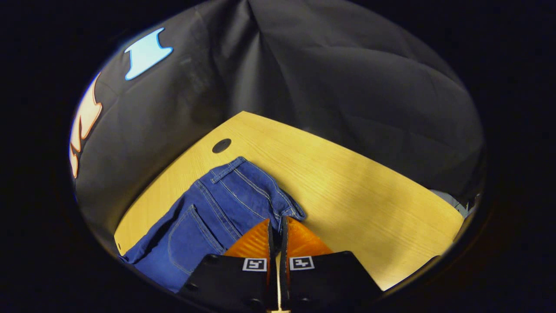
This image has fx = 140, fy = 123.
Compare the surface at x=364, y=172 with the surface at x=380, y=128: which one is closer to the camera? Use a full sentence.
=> Looking at the surface at x=364, y=172 and the surface at x=380, y=128, what sits nearer the lens is the surface at x=364, y=172.
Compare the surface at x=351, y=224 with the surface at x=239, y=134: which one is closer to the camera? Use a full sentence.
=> Looking at the surface at x=351, y=224 and the surface at x=239, y=134, what sits nearer the lens is the surface at x=351, y=224.
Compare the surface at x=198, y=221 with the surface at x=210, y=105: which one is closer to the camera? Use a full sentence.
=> Looking at the surface at x=198, y=221 and the surface at x=210, y=105, what sits nearer the lens is the surface at x=198, y=221.
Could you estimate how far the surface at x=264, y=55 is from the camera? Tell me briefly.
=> The depth of the surface at x=264, y=55 is 432 mm.
